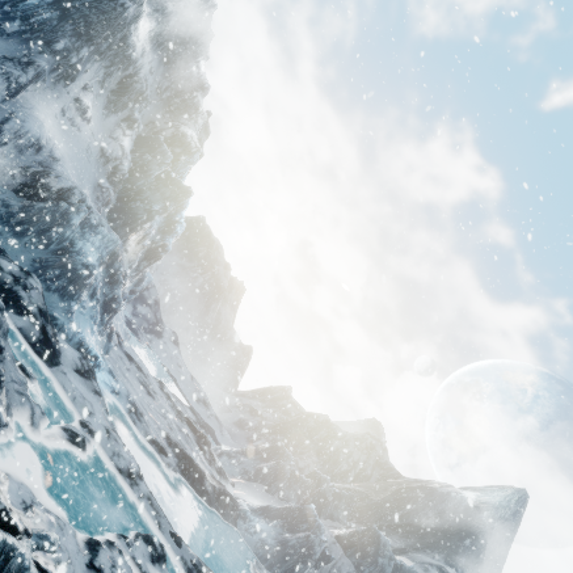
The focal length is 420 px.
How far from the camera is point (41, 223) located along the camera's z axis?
24196mm

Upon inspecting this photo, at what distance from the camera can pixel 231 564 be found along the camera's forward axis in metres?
26.9

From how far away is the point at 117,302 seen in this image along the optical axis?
2882 centimetres

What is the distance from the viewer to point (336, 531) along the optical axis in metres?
44.8

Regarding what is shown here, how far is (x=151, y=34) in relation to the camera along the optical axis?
42706 millimetres

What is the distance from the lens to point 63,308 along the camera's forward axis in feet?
77.2

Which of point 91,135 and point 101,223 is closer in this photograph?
point 101,223

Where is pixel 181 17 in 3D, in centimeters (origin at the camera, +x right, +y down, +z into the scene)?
(-1110, -2863, 4494)

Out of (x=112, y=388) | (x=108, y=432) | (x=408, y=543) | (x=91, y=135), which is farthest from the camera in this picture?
(x=408, y=543)

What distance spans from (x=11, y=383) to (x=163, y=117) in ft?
133

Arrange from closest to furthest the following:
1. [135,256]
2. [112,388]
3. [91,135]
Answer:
[112,388] → [91,135] → [135,256]

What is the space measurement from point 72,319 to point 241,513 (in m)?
23.1

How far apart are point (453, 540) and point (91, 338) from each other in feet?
173

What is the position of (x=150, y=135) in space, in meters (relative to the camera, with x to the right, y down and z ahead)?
(-14.15, -15.75, 44.29)

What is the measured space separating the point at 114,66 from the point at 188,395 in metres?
51.5

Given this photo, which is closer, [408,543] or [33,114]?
[33,114]

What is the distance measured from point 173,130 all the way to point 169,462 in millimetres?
35026

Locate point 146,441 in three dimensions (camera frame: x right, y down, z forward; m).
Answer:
(-8.38, 9.26, 25.69)

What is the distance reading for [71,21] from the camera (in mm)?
30677

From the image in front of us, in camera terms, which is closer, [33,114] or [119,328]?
[33,114]

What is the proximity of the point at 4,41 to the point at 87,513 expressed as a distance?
29080 mm

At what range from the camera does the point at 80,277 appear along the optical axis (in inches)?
962

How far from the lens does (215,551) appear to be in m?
25.4
